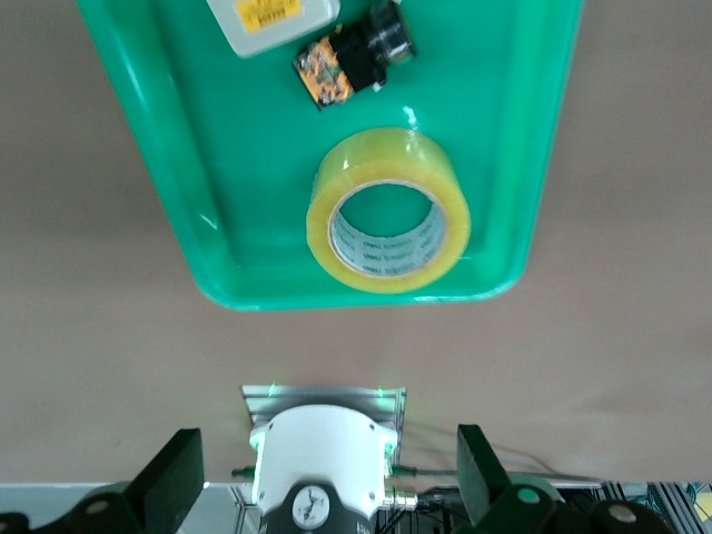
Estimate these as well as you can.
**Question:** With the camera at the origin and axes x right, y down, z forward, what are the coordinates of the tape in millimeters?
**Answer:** [23, -71, 266]

